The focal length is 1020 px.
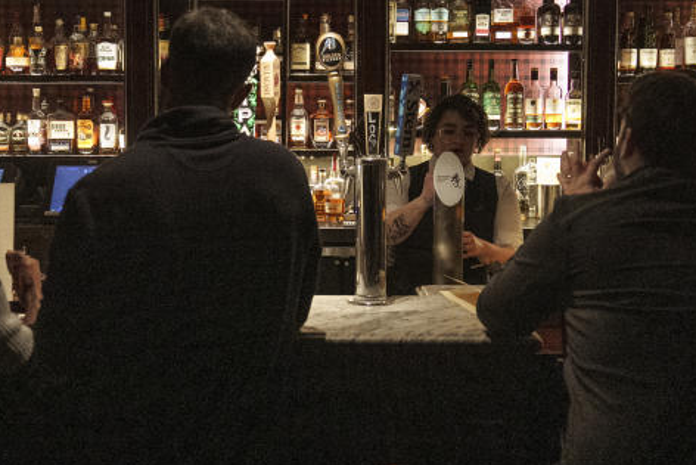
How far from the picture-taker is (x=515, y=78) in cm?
491

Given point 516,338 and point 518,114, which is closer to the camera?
point 516,338

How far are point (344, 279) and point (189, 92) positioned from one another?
2570 millimetres

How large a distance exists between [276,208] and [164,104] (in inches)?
10.3

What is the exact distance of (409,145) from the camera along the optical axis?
226 cm

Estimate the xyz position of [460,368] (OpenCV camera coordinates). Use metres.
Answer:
(0.21, 0.26, 1.94)

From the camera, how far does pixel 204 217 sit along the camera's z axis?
1349 millimetres

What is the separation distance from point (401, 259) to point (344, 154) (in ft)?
1.16

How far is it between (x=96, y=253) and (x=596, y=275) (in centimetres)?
73

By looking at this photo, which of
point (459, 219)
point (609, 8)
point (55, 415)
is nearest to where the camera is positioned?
point (55, 415)

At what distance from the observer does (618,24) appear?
4666 mm

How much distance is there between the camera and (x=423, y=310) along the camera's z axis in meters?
2.18

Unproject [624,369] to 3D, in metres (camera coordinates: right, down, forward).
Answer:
(0.41, 0.20, 1.50)

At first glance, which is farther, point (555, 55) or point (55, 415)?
point (555, 55)

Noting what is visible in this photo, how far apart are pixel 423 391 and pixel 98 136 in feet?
10.6

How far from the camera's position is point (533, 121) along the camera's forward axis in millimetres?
4735

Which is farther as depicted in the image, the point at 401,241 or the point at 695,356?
the point at 401,241

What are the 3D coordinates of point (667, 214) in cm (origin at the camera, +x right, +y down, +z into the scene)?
(48, -3, 152)

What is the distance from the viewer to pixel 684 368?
1.47 meters

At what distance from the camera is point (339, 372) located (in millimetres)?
1966

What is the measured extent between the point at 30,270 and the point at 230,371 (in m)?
0.60

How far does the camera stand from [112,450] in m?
1.38

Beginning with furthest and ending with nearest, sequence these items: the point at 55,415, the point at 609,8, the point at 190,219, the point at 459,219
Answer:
the point at 609,8 > the point at 459,219 > the point at 55,415 > the point at 190,219
